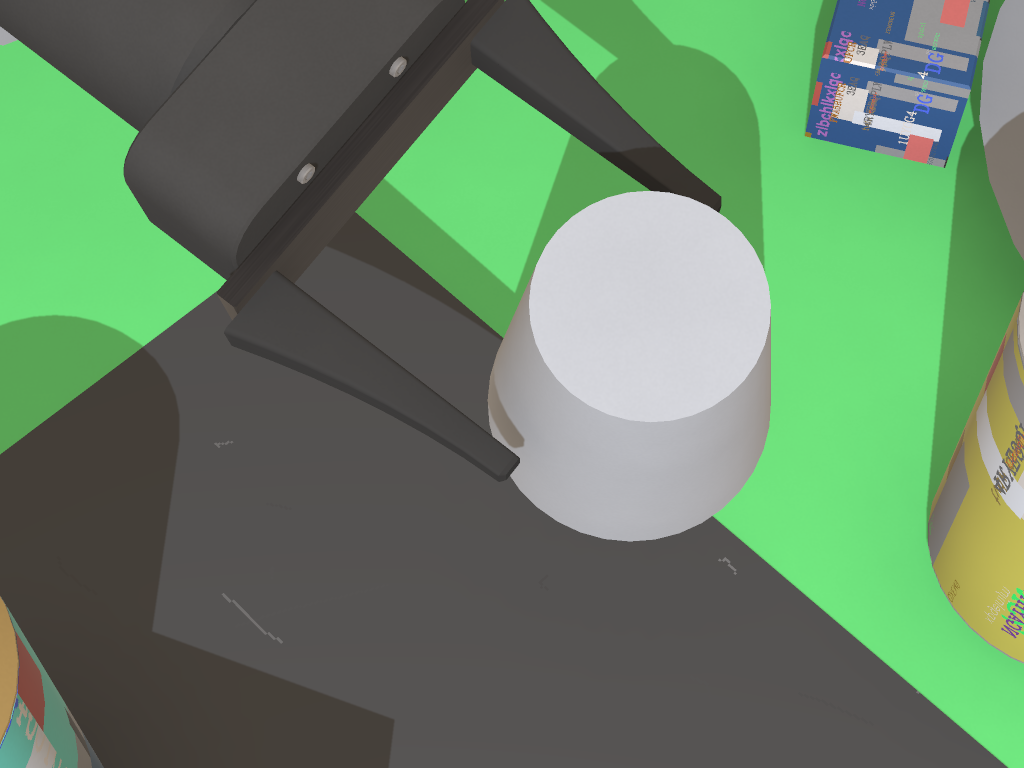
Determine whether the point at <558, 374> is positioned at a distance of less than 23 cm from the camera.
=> no
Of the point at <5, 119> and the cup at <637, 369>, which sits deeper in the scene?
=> point at <5, 119>
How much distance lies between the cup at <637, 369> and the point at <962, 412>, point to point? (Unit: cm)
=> 16.5
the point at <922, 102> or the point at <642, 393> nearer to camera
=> point at <642, 393>
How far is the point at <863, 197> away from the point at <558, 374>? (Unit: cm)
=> 20.3
